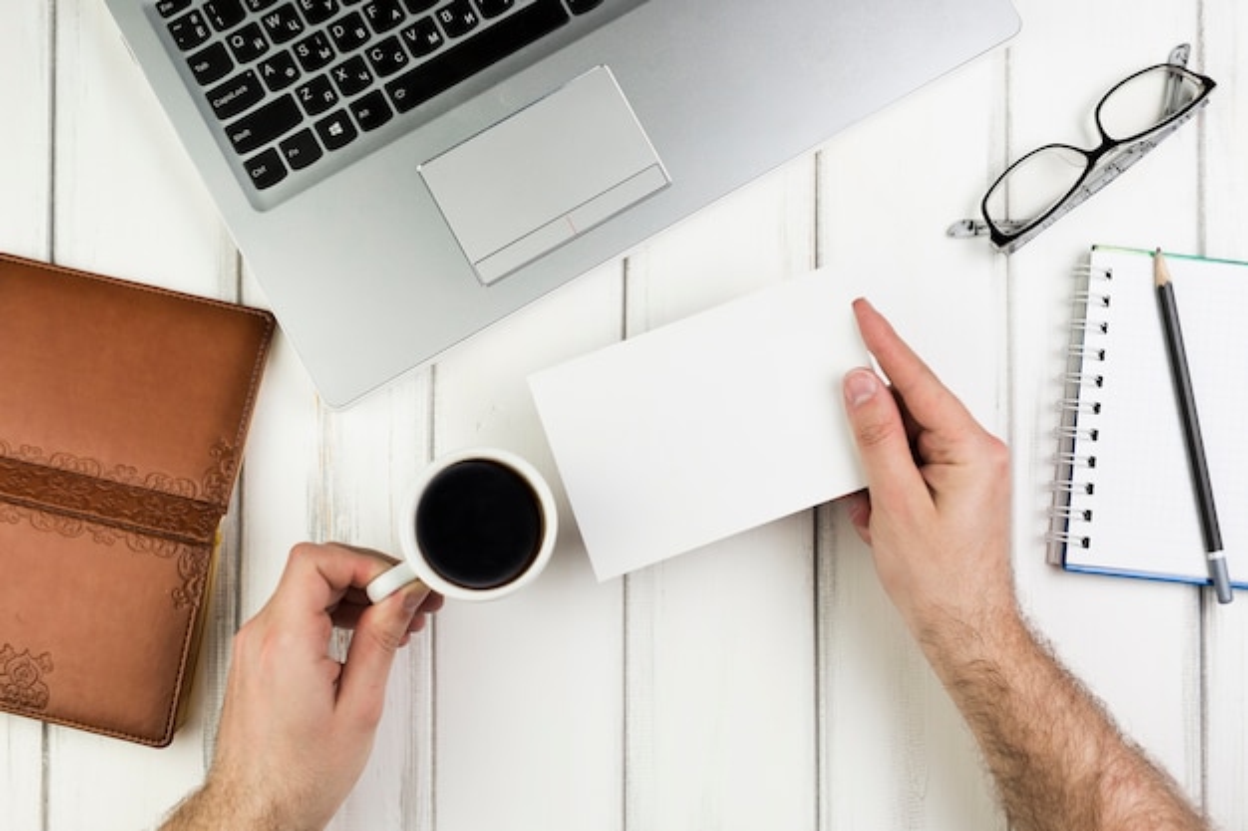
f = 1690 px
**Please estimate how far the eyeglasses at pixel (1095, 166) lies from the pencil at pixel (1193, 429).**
138 millimeters

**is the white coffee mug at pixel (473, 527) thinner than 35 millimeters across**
no

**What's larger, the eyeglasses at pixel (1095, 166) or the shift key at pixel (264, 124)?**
the eyeglasses

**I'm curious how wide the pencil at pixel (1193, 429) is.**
6 millimeters

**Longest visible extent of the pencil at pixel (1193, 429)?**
175 millimeters

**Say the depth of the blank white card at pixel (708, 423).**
812 millimeters

